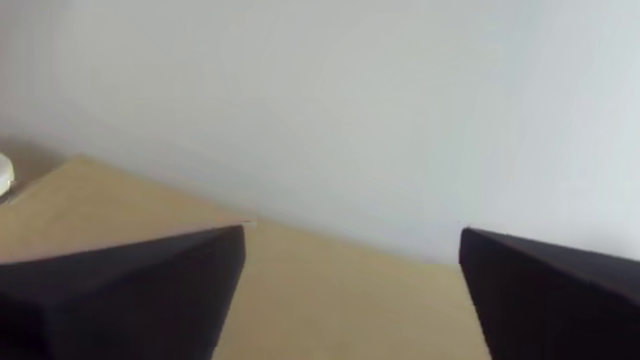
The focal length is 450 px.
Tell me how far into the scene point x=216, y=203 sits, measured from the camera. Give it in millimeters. Approximately 565mm.
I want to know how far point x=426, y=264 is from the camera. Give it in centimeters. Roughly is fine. Approximately 60cm.
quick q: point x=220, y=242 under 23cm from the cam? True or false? true
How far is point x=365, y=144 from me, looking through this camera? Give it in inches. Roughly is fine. The camera is 27in from point x=365, y=144.
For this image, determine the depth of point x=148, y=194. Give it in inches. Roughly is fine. It's roughly 20in from the lens.
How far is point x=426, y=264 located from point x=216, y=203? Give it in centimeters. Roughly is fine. About 29cm.
